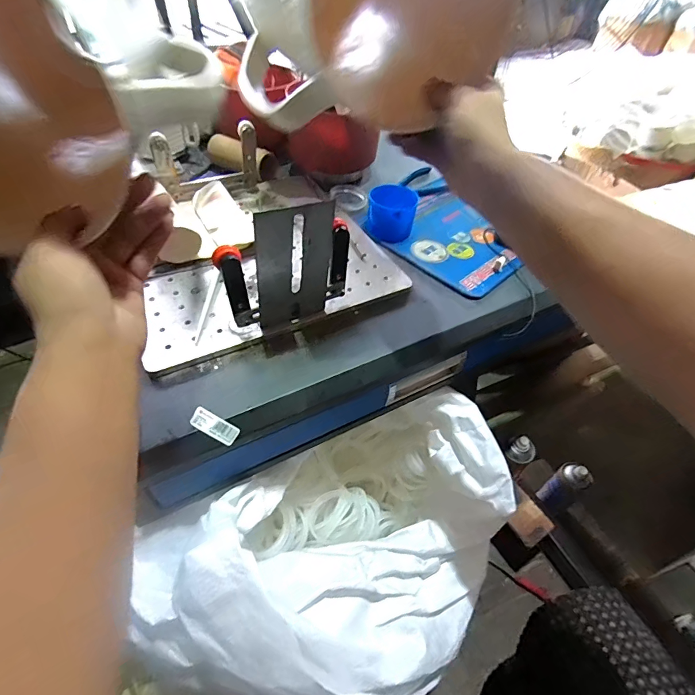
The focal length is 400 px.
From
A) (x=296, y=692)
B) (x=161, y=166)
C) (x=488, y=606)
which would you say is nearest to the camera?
(x=296, y=692)

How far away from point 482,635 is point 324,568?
59.8 centimetres

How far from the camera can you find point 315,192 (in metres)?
0.588

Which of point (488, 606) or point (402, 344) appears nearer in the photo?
point (402, 344)

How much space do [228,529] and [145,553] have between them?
0.325ft

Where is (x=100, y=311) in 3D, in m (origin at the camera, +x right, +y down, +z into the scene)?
(-0.147, -0.021, 0.238)

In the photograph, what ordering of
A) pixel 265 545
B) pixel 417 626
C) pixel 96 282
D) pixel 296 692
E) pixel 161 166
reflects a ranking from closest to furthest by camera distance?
pixel 96 282
pixel 296 692
pixel 417 626
pixel 265 545
pixel 161 166

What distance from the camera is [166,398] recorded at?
35.5 cm

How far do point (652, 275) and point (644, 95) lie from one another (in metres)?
1.587

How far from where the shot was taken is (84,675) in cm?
19.4

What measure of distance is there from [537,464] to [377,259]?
758 mm

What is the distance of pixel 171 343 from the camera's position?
0.387 metres

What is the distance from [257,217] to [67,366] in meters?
0.172

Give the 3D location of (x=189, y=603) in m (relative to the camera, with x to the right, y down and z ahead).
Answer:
(-0.118, 0.192, 0.301)

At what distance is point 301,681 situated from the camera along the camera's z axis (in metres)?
0.290

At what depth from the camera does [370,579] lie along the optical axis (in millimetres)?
371

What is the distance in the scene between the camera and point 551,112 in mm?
1544

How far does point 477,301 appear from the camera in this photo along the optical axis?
0.462 metres

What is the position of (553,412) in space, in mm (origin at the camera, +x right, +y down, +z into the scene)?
(546, 171, 1065)

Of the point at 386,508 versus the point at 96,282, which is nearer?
the point at 96,282

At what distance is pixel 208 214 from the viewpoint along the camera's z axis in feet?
1.707

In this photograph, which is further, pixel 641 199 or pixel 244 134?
pixel 641 199

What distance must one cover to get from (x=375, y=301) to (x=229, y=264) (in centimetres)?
17.0
